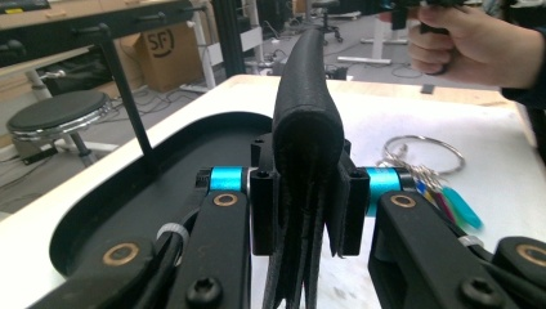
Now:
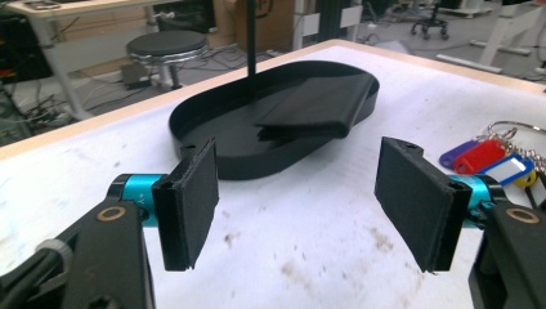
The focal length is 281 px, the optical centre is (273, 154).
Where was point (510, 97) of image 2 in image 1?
[396, 107]
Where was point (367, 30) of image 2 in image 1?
[272, 46]
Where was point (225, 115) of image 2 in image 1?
[128, 204]
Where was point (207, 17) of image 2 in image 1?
[107, 65]
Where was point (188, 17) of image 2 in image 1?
[86, 68]
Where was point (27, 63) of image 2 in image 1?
out of view
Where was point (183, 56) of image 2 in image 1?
[83, 120]
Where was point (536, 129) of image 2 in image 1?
[422, 138]
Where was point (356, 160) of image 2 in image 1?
hidden
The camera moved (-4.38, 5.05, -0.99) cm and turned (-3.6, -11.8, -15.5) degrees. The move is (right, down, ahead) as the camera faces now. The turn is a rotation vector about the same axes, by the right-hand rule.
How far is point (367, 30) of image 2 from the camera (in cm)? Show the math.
Same point in image 1: (272, 46)
Lens distortion: small
Corrected for the turn = (272, 46) rotated by (3.6, 11.8, 15.5) degrees = (364, 33)
Disparity in x = 364 - 367 = -3 px, too small to triangulate
Estimated depth ≈ 311.0 cm
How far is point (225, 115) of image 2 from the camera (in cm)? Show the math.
Same point in image 1: (128, 204)
Lens distortion: small
Corrected for the turn = (128, 204) rotated by (3.6, 11.8, 15.5) degrees = (190, 153)
Disparity in y = 153 - 115 = 38 px
Pixels from centre = 153 - 154 = -1 px
Depth = (focal length · move down - pixels from centre · move ahead) / disparity = (281 · 5.05 - (-1) · (-0.99)) / 38 = (1419.05 - 0.99) / 38 = 1418.06 / 38 = 37.3 cm
